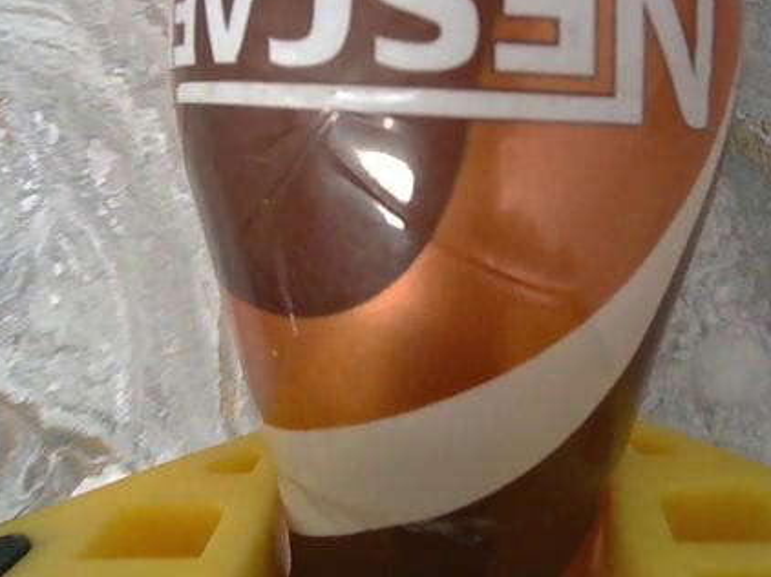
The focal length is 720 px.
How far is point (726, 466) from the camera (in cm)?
7.4
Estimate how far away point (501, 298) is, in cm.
5.2
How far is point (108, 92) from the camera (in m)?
0.164
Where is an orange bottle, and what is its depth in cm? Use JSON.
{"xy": [457, 6], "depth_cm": 4.8}
